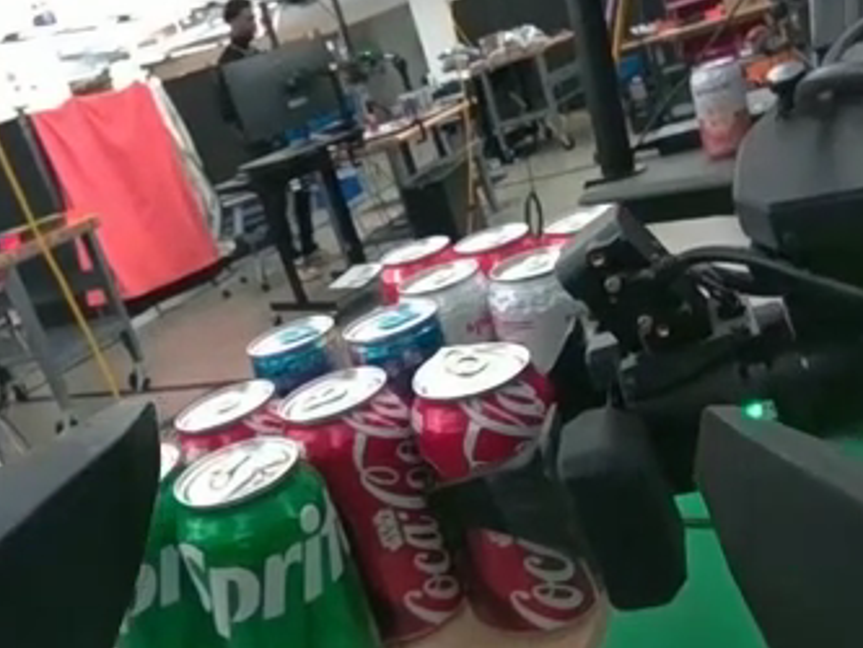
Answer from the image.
If a robot asked for the leftmost of the glossy metal can at pixel x=395, y=335 and the green can at pixel x=263, y=543 picked the glossy metal can at pixel x=395, y=335, did it make a mistake?
1. yes 2. no
1
If the glossy metal can at pixel x=395, y=335 were stacked directly on top of the green can at pixel x=263, y=543, which way would the glossy metal can at pixel x=395, y=335 have to shift sideways in the image: right or left?
1. right 2. left
2
If a scanner read this picture from top to bottom, which of the green can at pixel x=263, y=543 or the Coke can at pixel x=343, y=413 would get scanned last?
1. the green can 2. the Coke can
1
